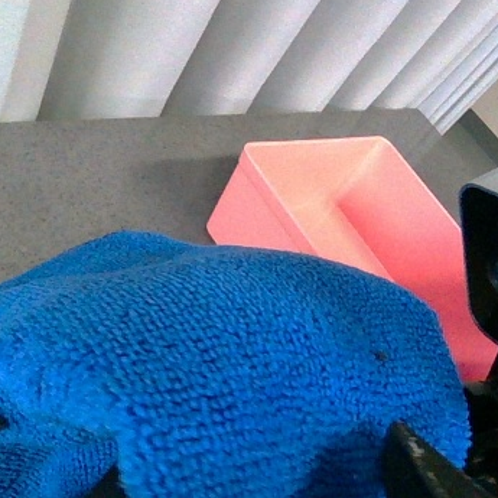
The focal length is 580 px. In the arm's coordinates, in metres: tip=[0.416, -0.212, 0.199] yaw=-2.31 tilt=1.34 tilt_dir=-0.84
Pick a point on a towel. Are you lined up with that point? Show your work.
Towel: pixel (191, 360)
Where the gripper would land, going straight down: (269, 444)
Gap right in the picture ≈ -0.021 m
Gap up in the picture ≈ 0.001 m
Picture right, in the arm's axes = (cos(yaw), sin(yaw)) = (cos(-2.31), sin(-2.31)) = (-0.674, -0.739)
Picture up, in the arm's axes = (-sin(yaw), cos(yaw)) = (0.739, -0.674)
Move = gap right * picture right + gap up * picture up = -0.021 * (-0.674, -0.739) + 0.001 * (0.739, -0.674) = (0.015, 0.015) m
Target = tip + move = (0.416, -0.212) + (0.015, 0.015) = (0.431, -0.197) m
Distance to move = sqrt(0.015^2 + 0.015^2) = 0.021 m
Lined up (within 0.02 m)? 0.021 >= 0.02, so no
